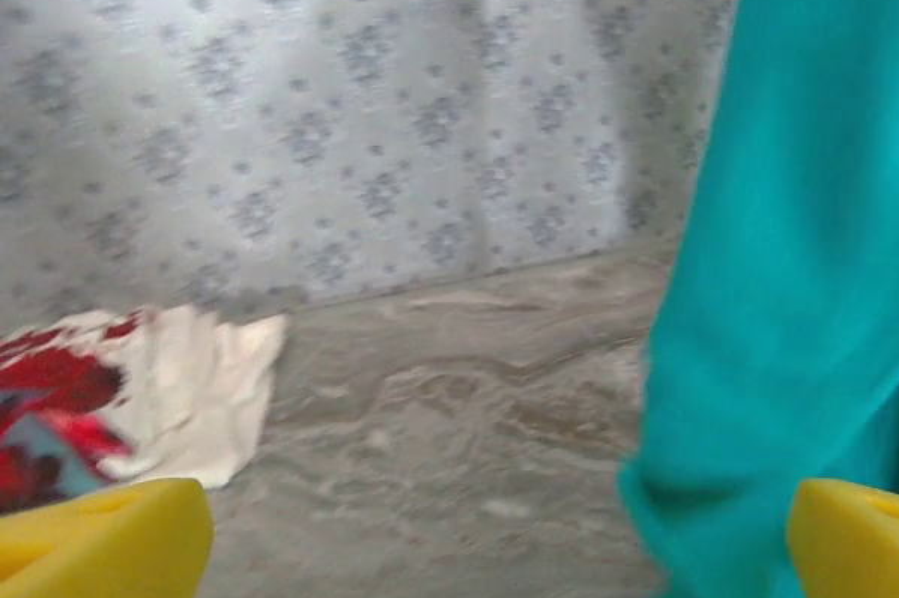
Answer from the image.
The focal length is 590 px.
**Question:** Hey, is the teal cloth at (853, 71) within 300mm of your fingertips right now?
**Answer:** yes

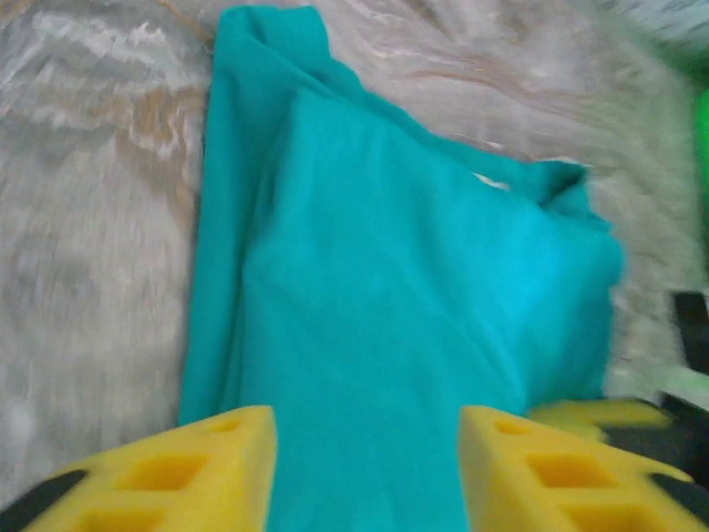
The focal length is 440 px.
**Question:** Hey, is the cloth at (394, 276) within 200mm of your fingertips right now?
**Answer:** yes

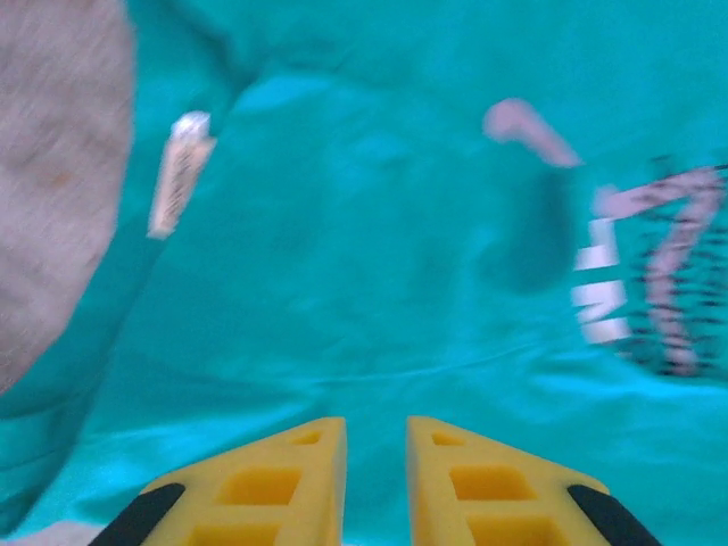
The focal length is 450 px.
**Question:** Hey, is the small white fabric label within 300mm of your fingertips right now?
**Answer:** yes

